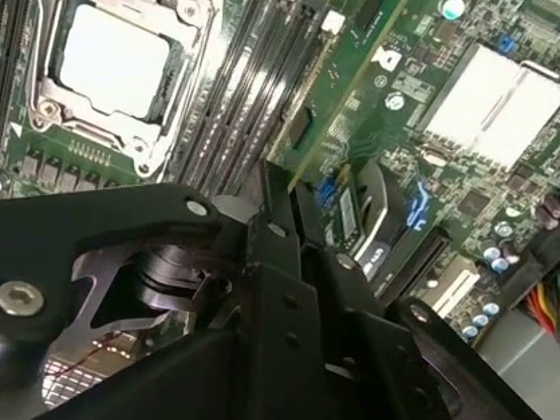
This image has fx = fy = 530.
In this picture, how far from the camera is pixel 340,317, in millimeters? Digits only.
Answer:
110
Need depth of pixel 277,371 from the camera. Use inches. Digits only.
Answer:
3
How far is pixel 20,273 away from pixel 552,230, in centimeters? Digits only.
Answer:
25
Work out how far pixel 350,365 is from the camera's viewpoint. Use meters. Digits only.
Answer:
0.10
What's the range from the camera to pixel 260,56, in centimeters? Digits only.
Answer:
23
